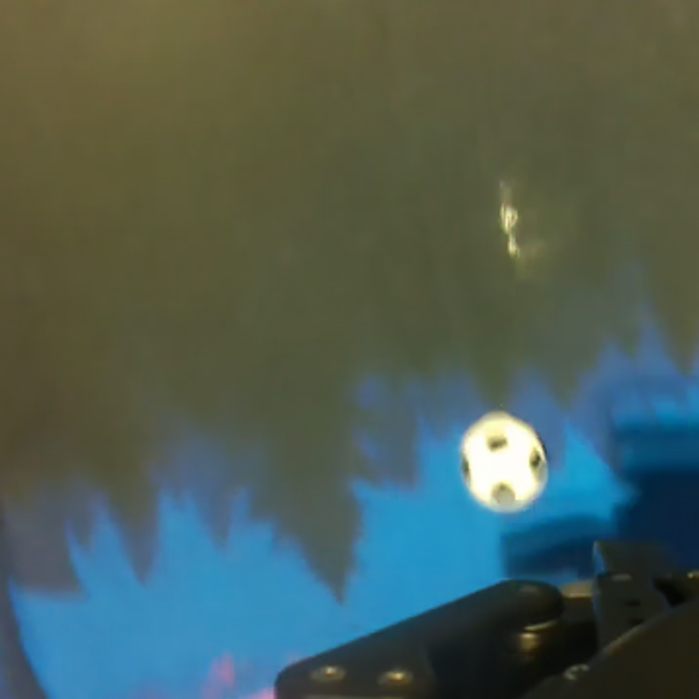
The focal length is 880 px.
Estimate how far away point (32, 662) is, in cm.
40.8
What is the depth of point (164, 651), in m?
0.402
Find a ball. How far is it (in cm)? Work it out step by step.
Position in the image: (504, 463)
Endpoints: (504, 412), (504, 512)
Size in the image = 512 − 412 = 100 px
Physical size ≈ 4.1 cm
Depth = focal length × physical size ÷ size in the image = 880 × 4.1 ÷ 100 = 36.1 cm
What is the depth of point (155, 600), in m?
0.401
